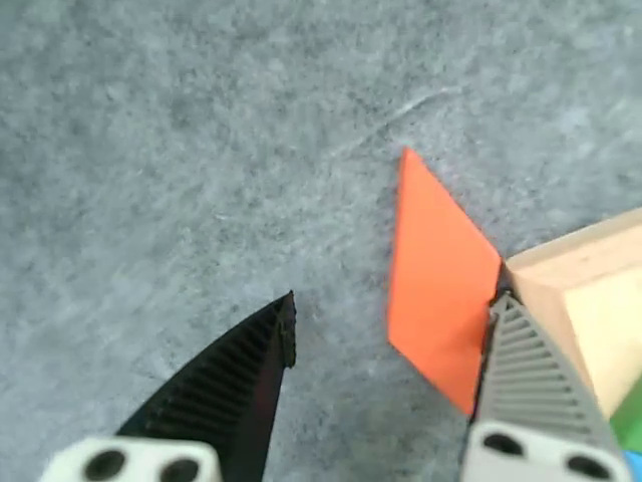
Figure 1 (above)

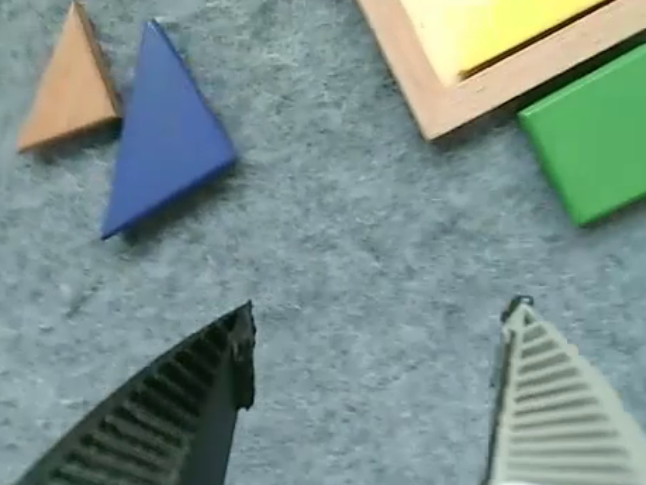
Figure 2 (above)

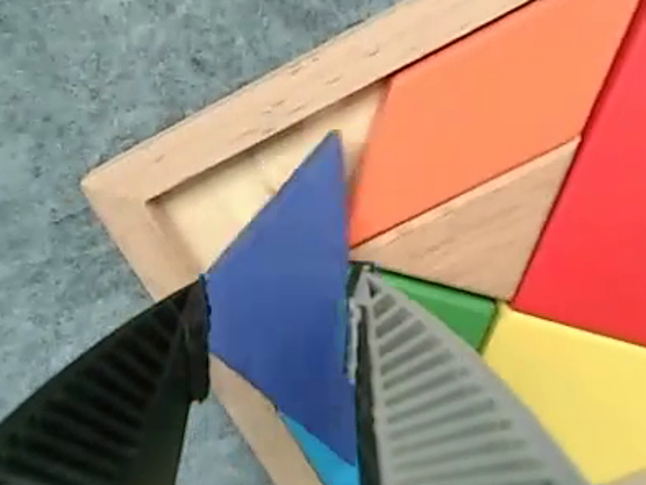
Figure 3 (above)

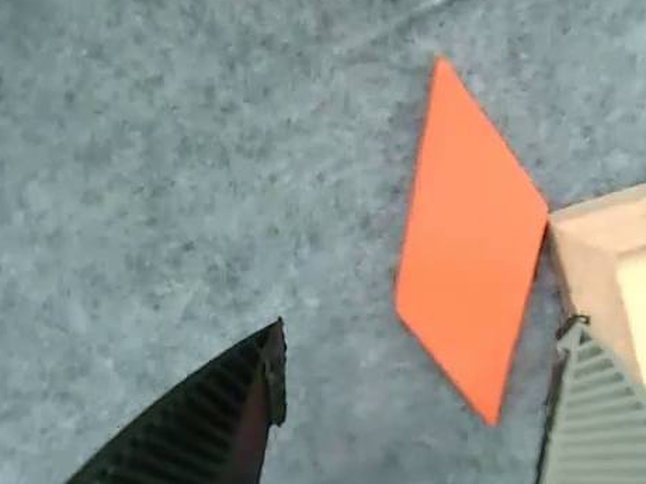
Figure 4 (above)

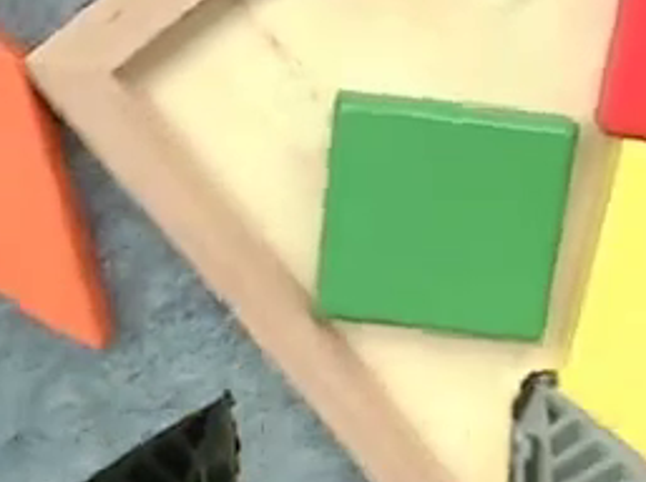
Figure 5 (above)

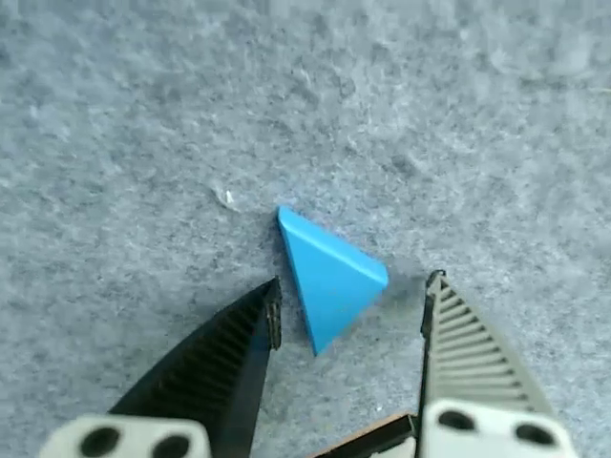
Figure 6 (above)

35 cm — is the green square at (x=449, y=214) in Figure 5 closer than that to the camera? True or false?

true

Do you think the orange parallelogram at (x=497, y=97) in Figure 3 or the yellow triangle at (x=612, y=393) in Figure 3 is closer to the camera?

orange parallelogram

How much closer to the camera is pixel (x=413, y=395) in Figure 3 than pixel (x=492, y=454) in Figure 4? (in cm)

4.5

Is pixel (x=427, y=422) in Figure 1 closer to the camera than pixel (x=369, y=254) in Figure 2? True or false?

true

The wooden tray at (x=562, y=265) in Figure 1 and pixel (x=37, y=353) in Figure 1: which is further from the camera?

pixel (x=37, y=353) in Figure 1

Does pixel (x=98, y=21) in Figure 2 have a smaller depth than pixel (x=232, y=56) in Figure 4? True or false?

false

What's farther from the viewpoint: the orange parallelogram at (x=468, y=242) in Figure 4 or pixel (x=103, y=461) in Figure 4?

orange parallelogram at (x=468, y=242) in Figure 4

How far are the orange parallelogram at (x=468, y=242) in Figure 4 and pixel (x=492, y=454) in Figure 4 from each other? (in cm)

5.5

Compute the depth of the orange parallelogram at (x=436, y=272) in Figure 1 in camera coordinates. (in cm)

11.1

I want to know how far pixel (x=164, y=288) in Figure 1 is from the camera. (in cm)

12.6

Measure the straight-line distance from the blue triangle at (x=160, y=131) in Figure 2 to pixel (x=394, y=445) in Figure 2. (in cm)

11.9

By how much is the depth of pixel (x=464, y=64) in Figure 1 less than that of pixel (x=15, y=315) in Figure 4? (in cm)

3.8

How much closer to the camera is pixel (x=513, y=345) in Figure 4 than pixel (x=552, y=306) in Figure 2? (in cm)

6.3

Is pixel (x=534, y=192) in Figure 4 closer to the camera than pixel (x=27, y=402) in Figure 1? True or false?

true

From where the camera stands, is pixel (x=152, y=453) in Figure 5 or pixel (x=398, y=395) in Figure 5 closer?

pixel (x=152, y=453) in Figure 5

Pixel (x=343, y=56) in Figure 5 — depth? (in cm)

17.0

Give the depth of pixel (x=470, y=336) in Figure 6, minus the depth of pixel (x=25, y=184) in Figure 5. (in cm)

-7.6

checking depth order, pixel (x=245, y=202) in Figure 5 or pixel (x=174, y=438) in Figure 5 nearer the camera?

pixel (x=174, y=438) in Figure 5

